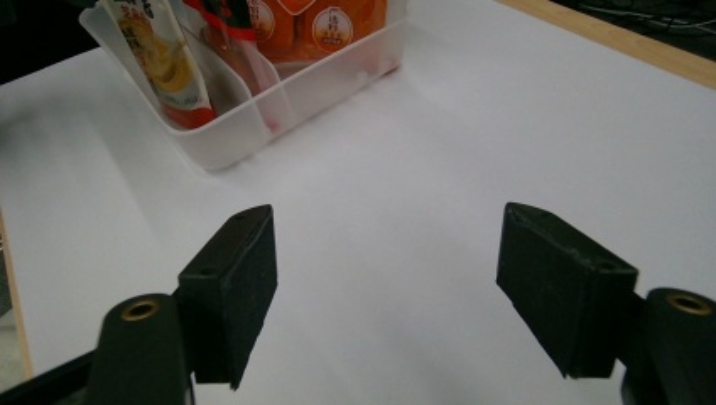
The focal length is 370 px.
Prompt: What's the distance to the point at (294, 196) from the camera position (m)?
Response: The depth is 0.270 m.

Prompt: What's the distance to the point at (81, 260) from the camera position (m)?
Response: The depth is 0.255 m.

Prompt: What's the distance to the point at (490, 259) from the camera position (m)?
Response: The depth is 0.228 m.

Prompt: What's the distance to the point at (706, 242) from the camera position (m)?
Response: The depth is 0.222 m.

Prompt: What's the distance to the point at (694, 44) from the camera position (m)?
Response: The depth is 1.387 m.

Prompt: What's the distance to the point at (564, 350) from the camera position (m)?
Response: The depth is 0.074 m.

